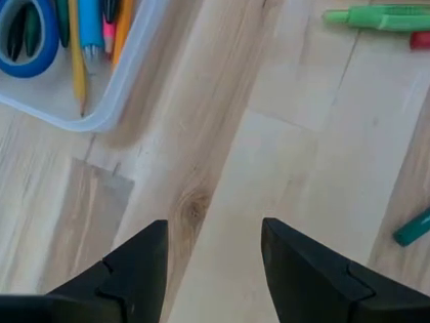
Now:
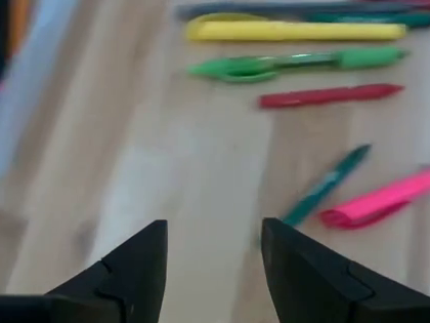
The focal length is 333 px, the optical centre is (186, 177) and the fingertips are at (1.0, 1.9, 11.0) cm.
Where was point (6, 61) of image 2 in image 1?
[120, 1]
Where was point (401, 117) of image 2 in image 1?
out of view
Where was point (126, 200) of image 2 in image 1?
[244, 171]
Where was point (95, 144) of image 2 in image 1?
[213, 104]
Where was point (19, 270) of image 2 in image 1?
[121, 237]
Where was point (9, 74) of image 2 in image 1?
[122, 17]
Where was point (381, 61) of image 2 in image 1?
out of view
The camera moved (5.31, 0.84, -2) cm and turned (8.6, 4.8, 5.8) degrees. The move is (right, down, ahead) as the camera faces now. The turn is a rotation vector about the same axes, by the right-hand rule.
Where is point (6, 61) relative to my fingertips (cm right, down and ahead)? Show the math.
Match in image 1: (120, 1)
Lens distortion: small
Without the rotation = (120, 1) rotated by (-8.6, -4.8, -5.8) degrees = (81, 66)
Parallax in x = 81 - 6 = 75 px
Pixels from centre = 81 - 186 = -105 px
Depth = (focal length × move right - pixels from centre × move ahead) / parallax = (333 × 5.31 - (-105) × (-2)) / 75 = (1768.23 - 210) / 75 = 1558.23 / 75 = 20.8 cm
Right of the camera ≈ -11.4 cm
Down from the camera ≈ -7.4 cm
Offset = (right, down, depth) - fingertips = (-11.4, -7.4, 20.8) - (1.0, 1.9, 11.0) = (-12.4, -9.3, 9.8) cm
Would closing now pinch that exact spot? no
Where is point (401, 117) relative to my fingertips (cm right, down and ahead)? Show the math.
Match in image 1: out of view, so can't triangulate
Estimated depth ≈ 20.4 cm
Right of the camera ≈ 13.4 cm
Down from the camera ≈ -3.7 cm
Offset = (right, down, depth) - fingertips = (13.4, -3.7, 20.4) - (1.0, 1.9, 11.0) = (12.4, -5.6, 9.4) cm
Would closing now pinch that exact spot? no
